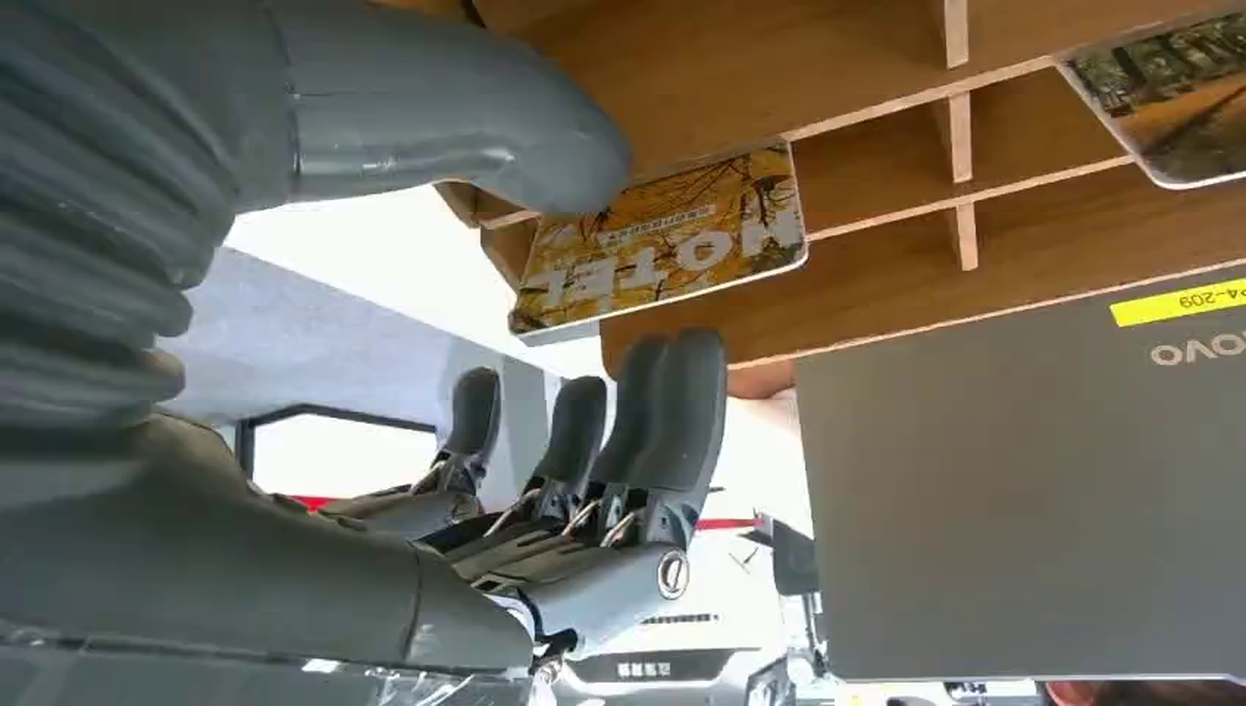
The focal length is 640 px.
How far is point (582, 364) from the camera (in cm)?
65.4
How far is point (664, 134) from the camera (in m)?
0.131
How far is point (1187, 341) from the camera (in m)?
0.263
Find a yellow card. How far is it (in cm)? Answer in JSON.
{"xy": [661, 237], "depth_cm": 12.0}
